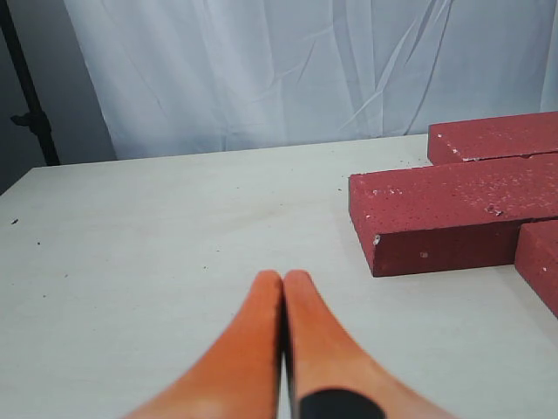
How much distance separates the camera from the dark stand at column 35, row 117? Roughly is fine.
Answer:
29 inches
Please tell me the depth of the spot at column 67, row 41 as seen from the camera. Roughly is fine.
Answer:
27 inches
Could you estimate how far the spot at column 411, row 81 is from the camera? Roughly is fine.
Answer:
27 inches
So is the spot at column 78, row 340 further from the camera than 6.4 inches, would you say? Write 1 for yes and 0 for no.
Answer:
1
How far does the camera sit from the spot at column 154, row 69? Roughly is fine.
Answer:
27 inches
